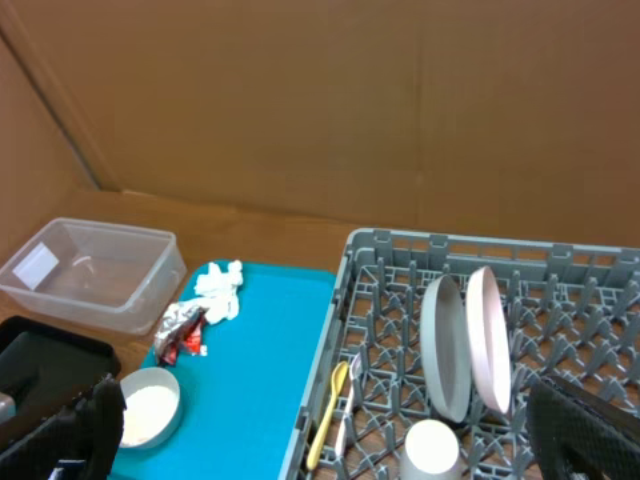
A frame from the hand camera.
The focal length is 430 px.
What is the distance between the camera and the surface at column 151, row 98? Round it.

0.88 m.

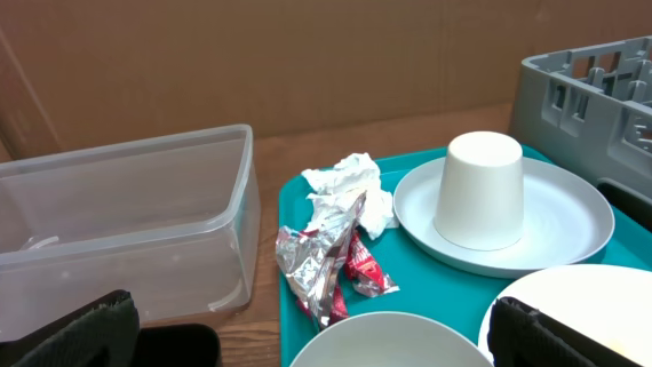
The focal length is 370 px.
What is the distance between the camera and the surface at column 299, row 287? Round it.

0.28 m.

